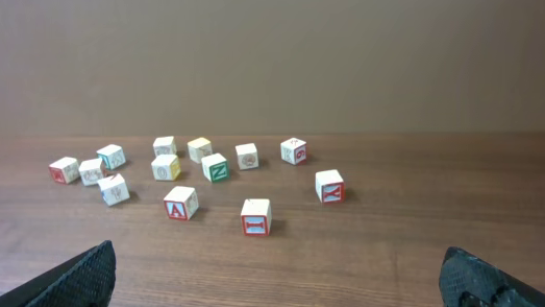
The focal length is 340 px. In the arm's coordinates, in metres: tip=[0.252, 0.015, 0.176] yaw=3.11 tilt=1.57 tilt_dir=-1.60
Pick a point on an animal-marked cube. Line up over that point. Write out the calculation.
Animal-marked cube: at (256, 208)
Going straight down, the gripper lands: below the image
Offset right in the image: about -0.036 m
Offset up in the image: about 0.245 m
Image right, in the arm's axes = (cos(yaw), sin(yaw)) = (cos(3.11), sin(3.11)) = (-1.000, 0.032)
Image up, in the arm's axes = (-sin(yaw), cos(yaw)) = (-0.032, -1.000)
Move = offset right * image right + offset up * image up = -0.036 * (-1.000, 0.032) + 0.245 * (-0.032, -1.000) = (0.028, -0.246) m
New position = tip + move = (0.252, 0.015) + (0.028, -0.246) = (0.280, -0.231) m
Distance to move = sqrt(0.028^2 + (-0.246)^2) = 0.248 m
Lined up before the move (within 0.02 m)? 0.248 >= 0.02, so no
